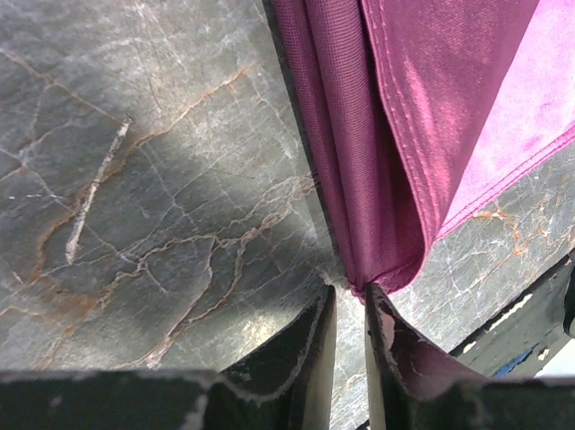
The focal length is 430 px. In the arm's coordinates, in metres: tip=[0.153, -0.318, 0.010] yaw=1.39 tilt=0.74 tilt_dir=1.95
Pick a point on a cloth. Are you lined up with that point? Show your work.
Cloth: at (449, 89)
Spot straight below the gripper: (339, 288)
Offset right in the image: about 0.043 m
Offset up in the image: about 0.064 m
Image right, in the arm's axes = (cos(yaw), sin(yaw)) = (cos(1.39), sin(1.39)) = (0.180, 0.984)
Image up, in the arm's axes = (-sin(yaw), cos(yaw)) = (-0.984, 0.180)
Move = offset right * image right + offset up * image up = 0.043 * (0.180, 0.984) + 0.064 * (-0.984, 0.180) = (-0.055, 0.054) m
New position = tip + move = (0.153, -0.318) + (-0.055, 0.054) = (0.098, -0.264) m
Distance to move = sqrt((-0.055)^2 + 0.054^2) = 0.077 m
Lined up (within 0.02 m)? 0.077 >= 0.02, so no
